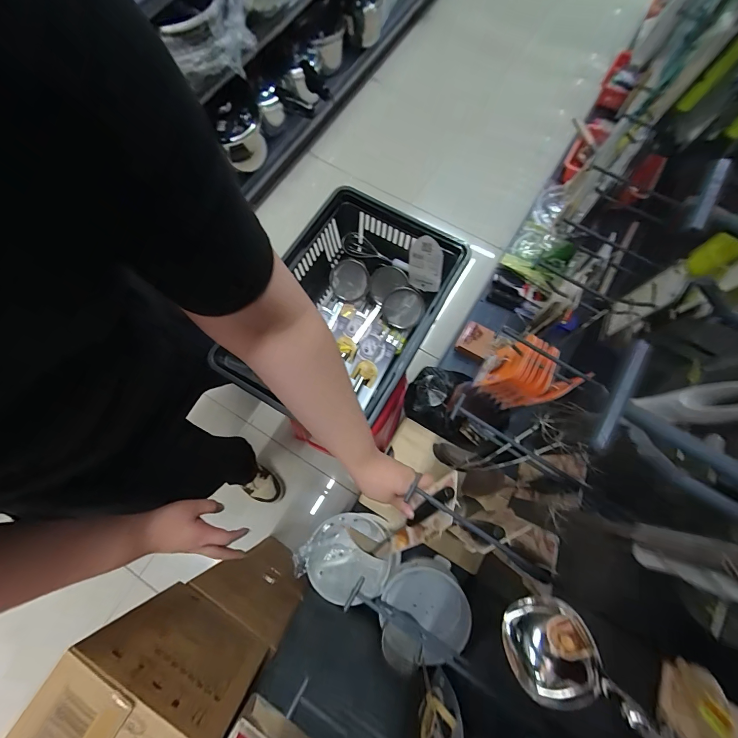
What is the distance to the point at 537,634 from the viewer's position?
31.5cm

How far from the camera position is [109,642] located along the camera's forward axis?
451 mm

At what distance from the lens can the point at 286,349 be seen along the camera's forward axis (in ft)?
1.17

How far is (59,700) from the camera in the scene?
0.40 meters

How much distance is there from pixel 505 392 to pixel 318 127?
1.59 meters

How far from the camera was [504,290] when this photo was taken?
1.28m

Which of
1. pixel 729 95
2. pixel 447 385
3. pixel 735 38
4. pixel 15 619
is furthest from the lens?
pixel 15 619

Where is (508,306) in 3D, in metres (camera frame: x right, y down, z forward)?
(0.519, -0.233, 1.267)

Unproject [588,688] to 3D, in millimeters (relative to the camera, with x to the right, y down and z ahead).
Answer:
(186, 271, 290)

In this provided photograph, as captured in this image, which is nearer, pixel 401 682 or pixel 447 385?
pixel 401 682

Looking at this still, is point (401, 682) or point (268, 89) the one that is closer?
point (401, 682)

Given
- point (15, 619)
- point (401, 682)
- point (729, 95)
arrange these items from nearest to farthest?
point (729, 95) → point (401, 682) → point (15, 619)

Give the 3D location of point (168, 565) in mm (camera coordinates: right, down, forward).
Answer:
(-695, 681, 1183)

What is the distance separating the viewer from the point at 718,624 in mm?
200

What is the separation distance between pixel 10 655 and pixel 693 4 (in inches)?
104.44

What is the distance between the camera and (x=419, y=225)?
701 millimetres

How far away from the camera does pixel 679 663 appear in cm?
22.2

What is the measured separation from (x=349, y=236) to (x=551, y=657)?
0.79 m

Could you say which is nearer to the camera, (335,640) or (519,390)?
(519,390)

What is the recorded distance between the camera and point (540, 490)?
1.818 feet

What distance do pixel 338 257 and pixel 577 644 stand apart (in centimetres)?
79.2

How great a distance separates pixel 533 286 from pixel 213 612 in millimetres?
1340

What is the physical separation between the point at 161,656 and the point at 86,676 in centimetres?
9.1
